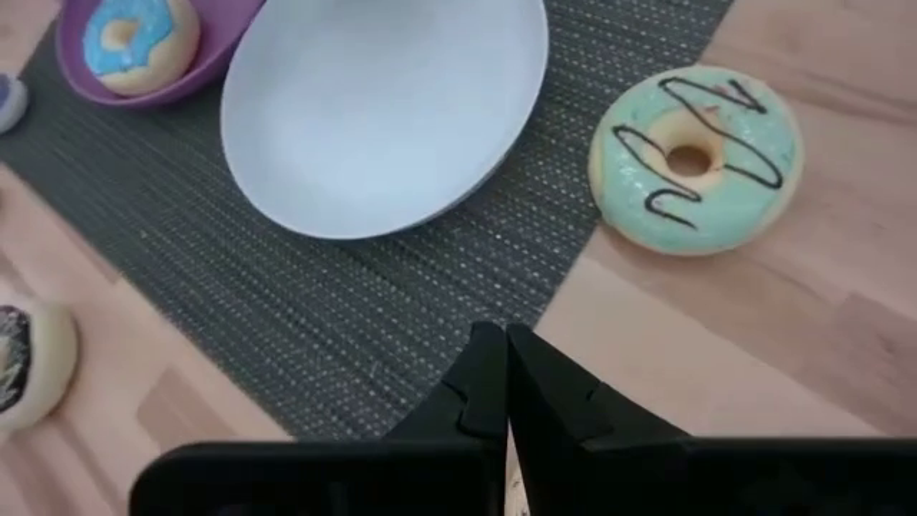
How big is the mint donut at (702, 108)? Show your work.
Actual span ≈ 8.1 cm
Opposite edges: (696, 66), (696, 254)
Span in pixels = 254 - 66 = 188 px
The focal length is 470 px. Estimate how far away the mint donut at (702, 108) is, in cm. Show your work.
Depth = focal length × actual span / span in pixels = 470 × 8.1 / 188 = 20.2 cm
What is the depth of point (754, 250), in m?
0.202
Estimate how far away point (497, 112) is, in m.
0.248
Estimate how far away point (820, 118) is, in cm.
20.6
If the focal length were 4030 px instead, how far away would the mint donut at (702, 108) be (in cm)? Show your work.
Depth = focal length × actual span / span in pixels = 4030 × 8.1 / 188 = 173.6 cm
